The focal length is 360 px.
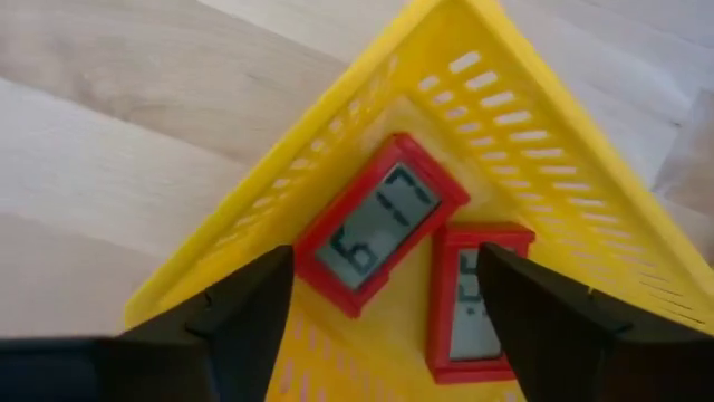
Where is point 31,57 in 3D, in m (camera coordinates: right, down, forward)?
(-0.111, -0.049, 0.123)

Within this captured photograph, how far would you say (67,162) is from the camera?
0.130m

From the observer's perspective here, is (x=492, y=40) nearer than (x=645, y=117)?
Yes

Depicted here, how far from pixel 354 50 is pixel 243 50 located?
4.0cm

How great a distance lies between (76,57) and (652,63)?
0.713ft

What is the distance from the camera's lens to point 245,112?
13.3cm

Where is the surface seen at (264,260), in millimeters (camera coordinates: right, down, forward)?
(-23, 15, 92)

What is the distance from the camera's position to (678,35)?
14.4cm

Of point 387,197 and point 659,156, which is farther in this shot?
point 659,156

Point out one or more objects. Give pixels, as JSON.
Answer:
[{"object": "yellow bin", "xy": [524, 123]}]

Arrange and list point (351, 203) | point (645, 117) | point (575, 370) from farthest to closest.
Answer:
1. point (645, 117)
2. point (351, 203)
3. point (575, 370)

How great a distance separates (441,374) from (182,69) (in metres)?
0.149

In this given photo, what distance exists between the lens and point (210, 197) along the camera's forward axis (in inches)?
5.43

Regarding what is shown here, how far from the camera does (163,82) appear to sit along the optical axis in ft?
0.423

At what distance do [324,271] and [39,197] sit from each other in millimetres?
108

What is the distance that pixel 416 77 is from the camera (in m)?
0.122

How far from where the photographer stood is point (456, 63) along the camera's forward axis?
3.97 inches

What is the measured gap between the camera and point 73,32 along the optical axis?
12.3cm
